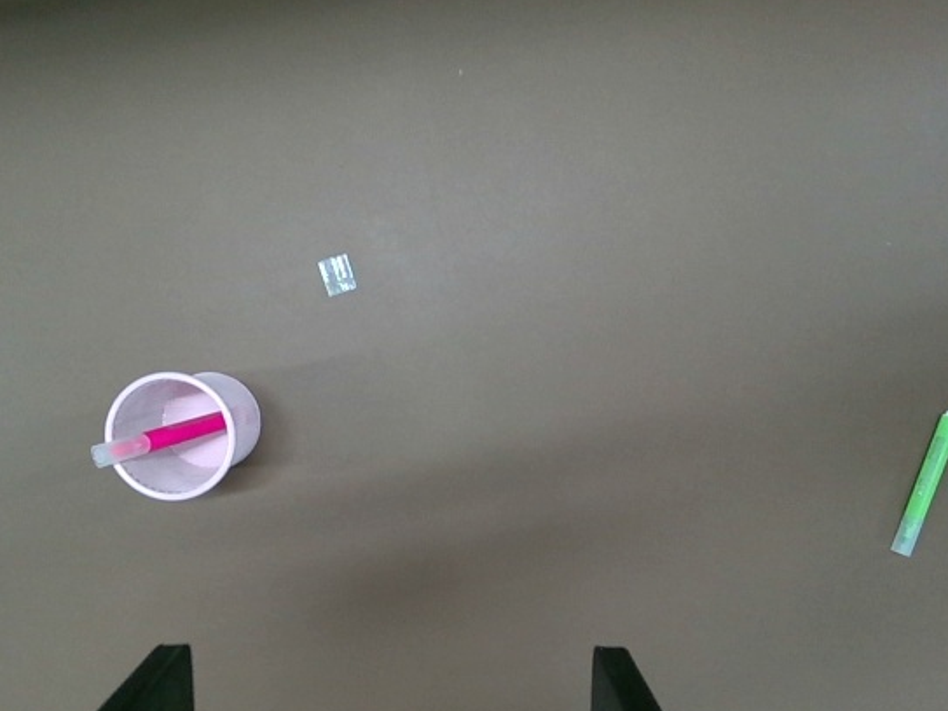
the small pale scrap located at x=337, y=276 vertical offset from gripper line, tool frame	13cm up
the small pale scrap located at x=337, y=276 sideways distance from gripper	7cm to the left
gripper approach distance the small pale scrap located at x=337, y=276	40cm
